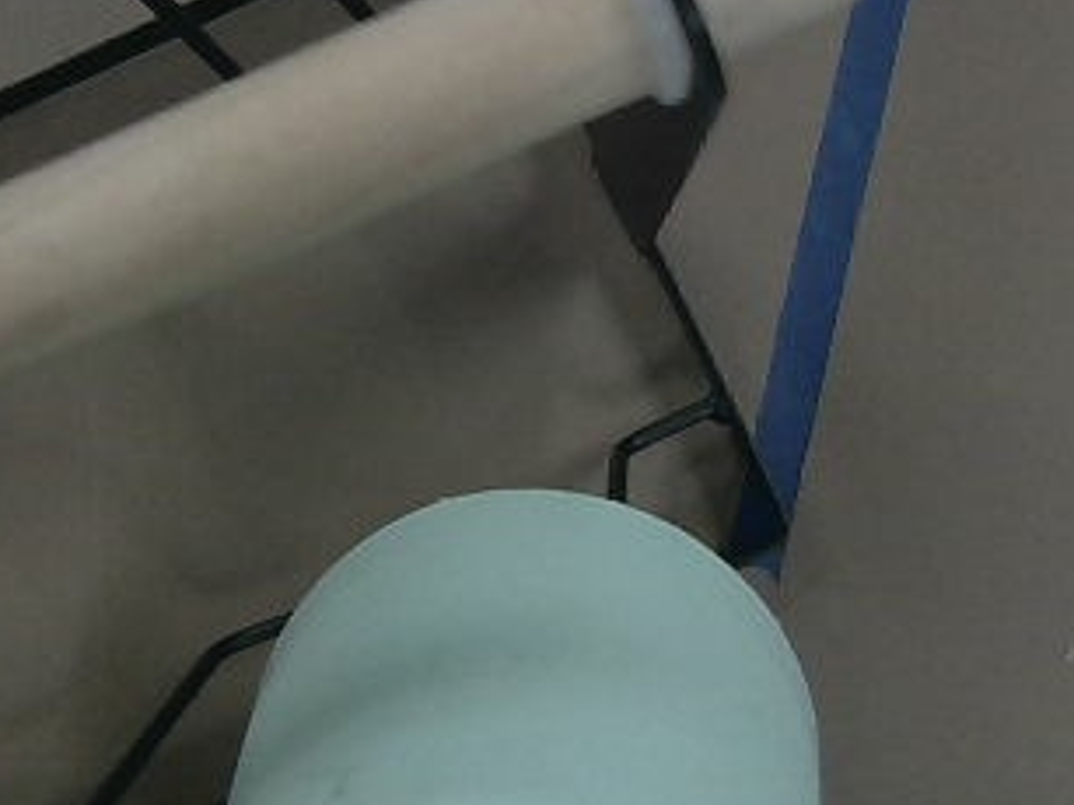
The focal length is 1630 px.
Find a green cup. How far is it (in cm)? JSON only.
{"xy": [512, 803], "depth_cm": 14.2}
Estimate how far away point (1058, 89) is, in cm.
29.9
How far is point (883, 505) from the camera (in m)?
0.292
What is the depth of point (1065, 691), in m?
0.289
